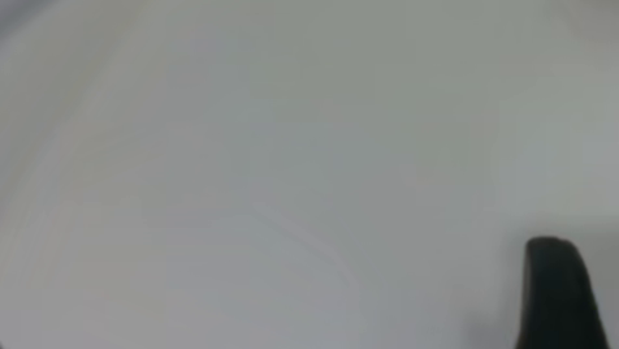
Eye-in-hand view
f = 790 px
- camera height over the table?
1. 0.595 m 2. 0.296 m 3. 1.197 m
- 1
